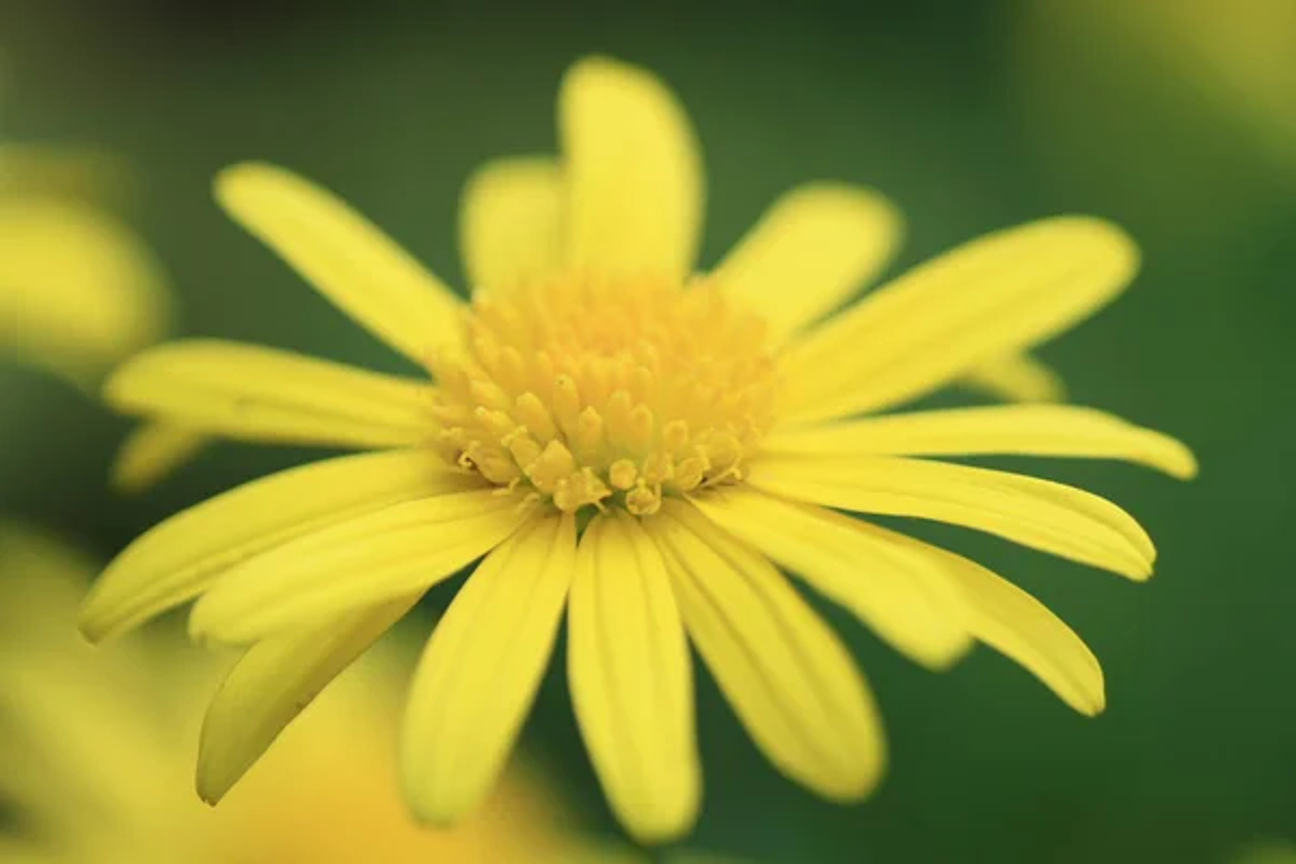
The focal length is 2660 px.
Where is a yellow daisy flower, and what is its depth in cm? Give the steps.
Position in the image: (627, 465)
Edge pixels: (109, 569), (1171, 439)
Size in the image = √((1171 − 109)² + (569 − 439)²) = 1070 px
Actual size ≈ 5.2 cm
Depth = focal length × actual size ÷ size in the image = 2660 × 5.2 ÷ 1070 = 12.9 cm
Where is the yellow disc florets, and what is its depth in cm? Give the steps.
Position in the image: (605, 389)
Edge pixels: (437, 398), (774, 385)
Size in the image = √((774 − 437)² + (398 − 385)²) = 337 px
Actual size ≈ 1.7 cm
Depth = focal length × actual size ÷ size in the image = 2660 × 1.7 ÷ 337 = 13.4 cm
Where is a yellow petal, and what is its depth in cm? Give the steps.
Position in the image: (992, 437)
Edge pixels: (763, 441), (1191, 454)
Size in the image = √((1191 − 763)² + (454 − 441)²) = 428 px
Actual size ≈ 2.1 cm
Depth = focal length × actual size ÷ size in the image = 2660 × 2.1 ÷ 428 = 13.1 cm
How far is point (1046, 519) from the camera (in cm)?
12.0
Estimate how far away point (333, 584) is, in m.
0.12
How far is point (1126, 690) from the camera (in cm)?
17.4
